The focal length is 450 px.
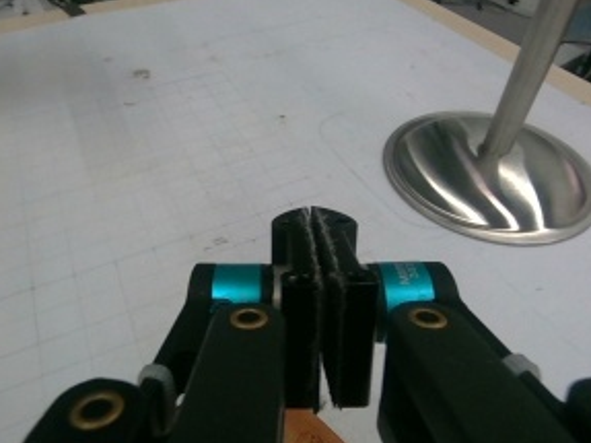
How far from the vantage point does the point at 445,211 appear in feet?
0.973

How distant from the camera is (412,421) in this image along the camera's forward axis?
66 millimetres

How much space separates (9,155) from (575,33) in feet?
7.985

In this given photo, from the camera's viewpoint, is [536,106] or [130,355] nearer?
[130,355]

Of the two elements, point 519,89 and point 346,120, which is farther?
point 346,120

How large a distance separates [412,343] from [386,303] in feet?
0.051

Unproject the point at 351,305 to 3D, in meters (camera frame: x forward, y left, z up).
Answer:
(0.076, -0.009, -0.014)

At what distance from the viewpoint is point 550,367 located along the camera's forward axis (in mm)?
227

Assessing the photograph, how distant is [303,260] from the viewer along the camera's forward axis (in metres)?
0.084

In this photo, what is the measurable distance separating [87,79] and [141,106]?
8.0 centimetres

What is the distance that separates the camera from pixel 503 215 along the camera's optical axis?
0.964 feet

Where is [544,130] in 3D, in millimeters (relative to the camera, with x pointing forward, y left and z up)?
(372, -198, 72)

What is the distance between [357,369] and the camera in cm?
7.8

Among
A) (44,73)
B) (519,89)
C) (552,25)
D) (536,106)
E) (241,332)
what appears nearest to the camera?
(241,332)

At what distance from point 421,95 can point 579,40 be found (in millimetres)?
2109

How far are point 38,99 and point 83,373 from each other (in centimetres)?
29.0

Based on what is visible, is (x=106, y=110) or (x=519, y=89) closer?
(x=519, y=89)

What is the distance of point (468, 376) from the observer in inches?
2.30

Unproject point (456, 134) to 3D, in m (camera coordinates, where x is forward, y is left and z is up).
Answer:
(0.354, -0.123, 0.066)

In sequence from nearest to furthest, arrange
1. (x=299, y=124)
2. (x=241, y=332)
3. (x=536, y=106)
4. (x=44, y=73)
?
(x=241, y=332)
(x=299, y=124)
(x=536, y=106)
(x=44, y=73)

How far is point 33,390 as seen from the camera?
0.674ft

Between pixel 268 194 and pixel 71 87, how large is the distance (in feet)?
0.796

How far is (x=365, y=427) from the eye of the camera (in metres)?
0.202
